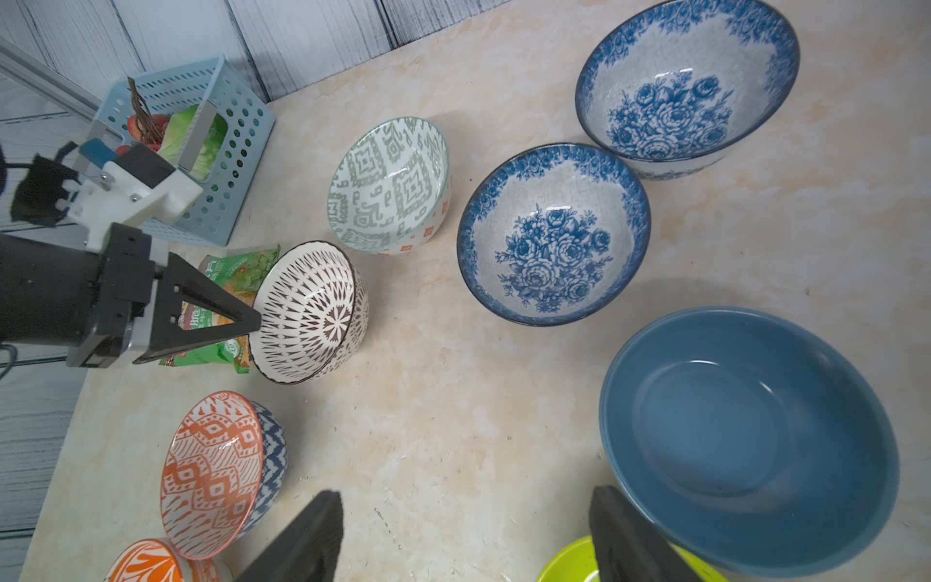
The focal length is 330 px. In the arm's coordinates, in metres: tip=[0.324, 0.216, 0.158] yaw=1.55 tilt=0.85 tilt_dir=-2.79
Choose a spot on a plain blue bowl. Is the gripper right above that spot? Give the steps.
Plain blue bowl: pixel (746, 438)
Spot straight below the gripper: (542, 449)
Gap right in the image ≈ 0.113 m
Gap up in the image ≈ 0.010 m
Image right, in the arm's axes = (cos(yaw), sin(yaw)) = (cos(1.55), sin(1.55)) = (0.021, 1.000)
Image up, in the arm's axes = (-sin(yaw), cos(yaw)) = (-1.000, 0.021)
Move = gap right × image right + gap up × image up = 0.113 × (0.021, 1.000) + 0.010 × (-1.000, 0.021) = (-0.008, 0.113) m
Goal = tip + move = (0.324, 0.216) + (-0.008, 0.113) = (0.316, 0.329) m
Length of the move = √((-0.008)² + 0.113²) = 0.113 m
Lined up (within 0.02 m)? 0.113 ≥ 0.02, so no
